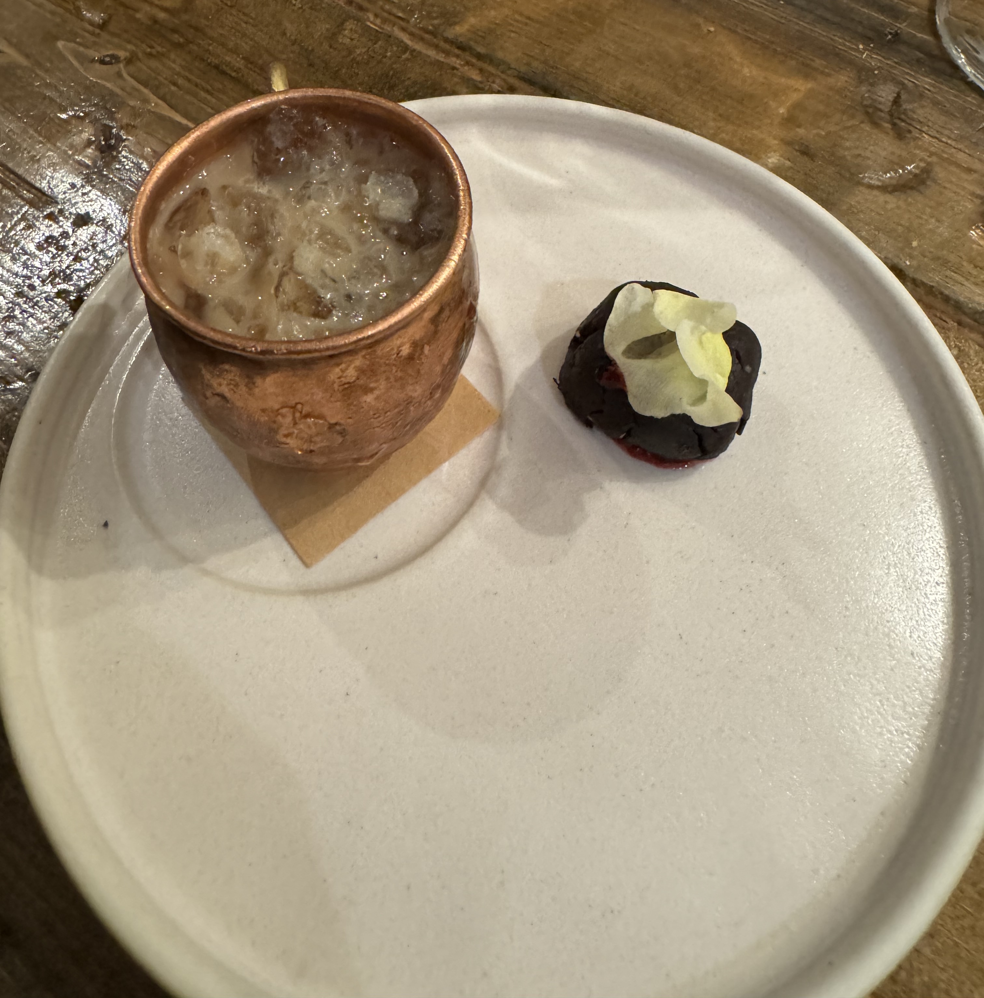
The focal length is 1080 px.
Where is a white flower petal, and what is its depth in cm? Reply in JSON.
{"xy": [675, 359], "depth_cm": 21.0}
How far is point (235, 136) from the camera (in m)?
0.20
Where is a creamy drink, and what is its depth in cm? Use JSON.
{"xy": [303, 229], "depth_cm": 19.7}
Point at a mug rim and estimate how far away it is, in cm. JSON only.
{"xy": [312, 344], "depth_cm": 17.3}
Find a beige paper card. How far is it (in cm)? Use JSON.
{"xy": [358, 489], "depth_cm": 22.0}
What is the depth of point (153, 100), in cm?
28.6
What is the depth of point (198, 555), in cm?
21.3
